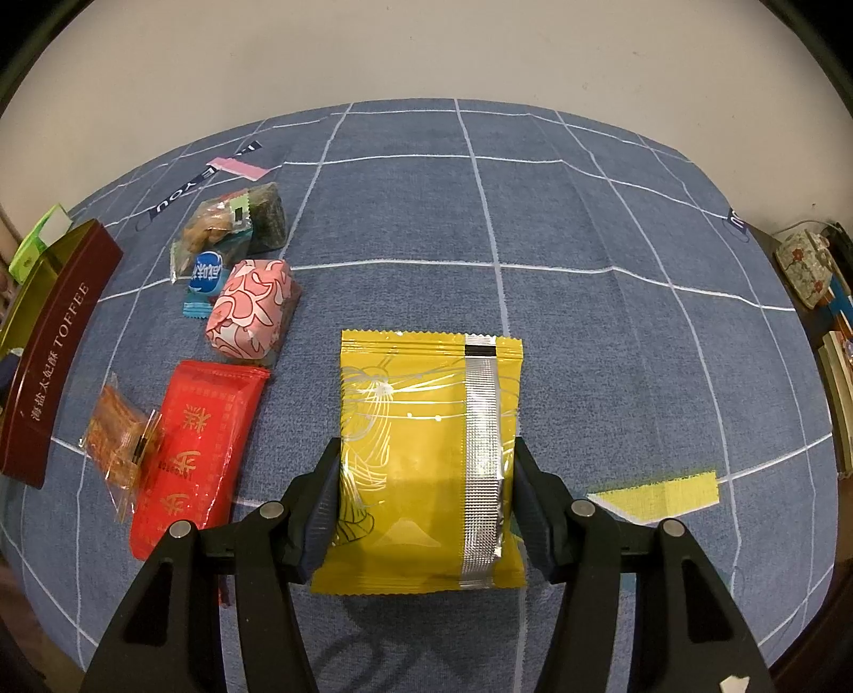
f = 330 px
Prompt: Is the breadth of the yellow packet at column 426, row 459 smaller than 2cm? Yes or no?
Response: No.

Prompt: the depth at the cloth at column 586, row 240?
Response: 18.2cm.

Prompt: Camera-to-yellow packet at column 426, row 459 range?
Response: 10.4cm.

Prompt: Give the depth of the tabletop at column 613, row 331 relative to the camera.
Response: 15.0cm.

